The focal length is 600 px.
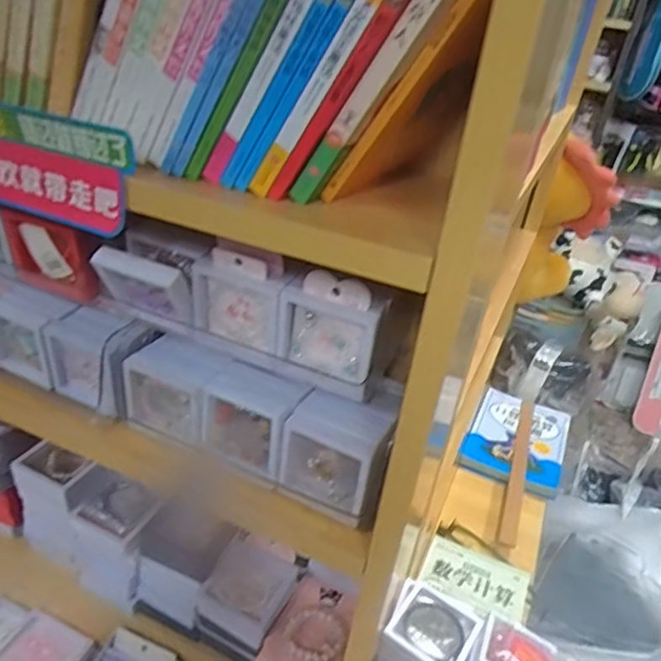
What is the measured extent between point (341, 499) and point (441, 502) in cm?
72.5

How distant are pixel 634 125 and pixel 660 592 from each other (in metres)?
1.878

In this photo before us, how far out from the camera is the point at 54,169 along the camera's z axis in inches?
19.74

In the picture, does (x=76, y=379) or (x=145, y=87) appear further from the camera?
(x=76, y=379)

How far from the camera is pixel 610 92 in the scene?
241.6 centimetres

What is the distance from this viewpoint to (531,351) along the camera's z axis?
5.097ft

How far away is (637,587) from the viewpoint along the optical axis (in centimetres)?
141.2

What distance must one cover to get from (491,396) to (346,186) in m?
1.193

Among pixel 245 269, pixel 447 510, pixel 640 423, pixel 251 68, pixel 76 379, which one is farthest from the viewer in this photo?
pixel 640 423

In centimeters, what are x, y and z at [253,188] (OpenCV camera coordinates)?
(-5.8, -10.7, 44.9)

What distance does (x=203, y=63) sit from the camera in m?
0.430

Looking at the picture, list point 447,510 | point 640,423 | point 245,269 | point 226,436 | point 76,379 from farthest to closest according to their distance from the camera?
point 640,423 → point 447,510 → point 76,379 → point 226,436 → point 245,269

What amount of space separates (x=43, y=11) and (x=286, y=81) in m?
0.217

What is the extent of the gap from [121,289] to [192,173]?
184 millimetres

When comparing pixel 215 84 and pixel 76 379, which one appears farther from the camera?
pixel 76 379

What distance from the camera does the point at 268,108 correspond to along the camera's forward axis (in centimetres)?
41.4

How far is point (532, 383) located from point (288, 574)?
102.2cm

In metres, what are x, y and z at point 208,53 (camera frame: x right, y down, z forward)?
(-0.084, -0.193, 0.414)

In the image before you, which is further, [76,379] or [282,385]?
[76,379]

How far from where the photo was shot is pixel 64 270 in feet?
2.108

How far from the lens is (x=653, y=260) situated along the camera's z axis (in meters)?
2.525

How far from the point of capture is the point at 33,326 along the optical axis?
682 mm

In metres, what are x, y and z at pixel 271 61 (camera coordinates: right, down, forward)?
(-0.040, -0.179, 0.397)
